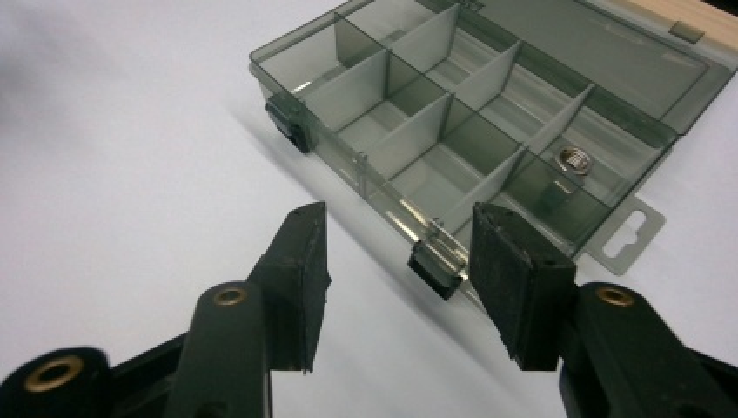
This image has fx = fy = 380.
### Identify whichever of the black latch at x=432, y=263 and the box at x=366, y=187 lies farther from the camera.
That would be the box.

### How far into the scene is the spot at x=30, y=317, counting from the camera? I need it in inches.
7.2 in from the camera.

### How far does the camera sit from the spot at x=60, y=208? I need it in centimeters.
Maybe 21.3 cm.

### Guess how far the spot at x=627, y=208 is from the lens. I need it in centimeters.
The spot at x=627, y=208 sits about 17.1 cm away.

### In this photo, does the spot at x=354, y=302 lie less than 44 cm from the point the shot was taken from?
yes

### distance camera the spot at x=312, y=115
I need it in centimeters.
It's about 19.2 cm away.

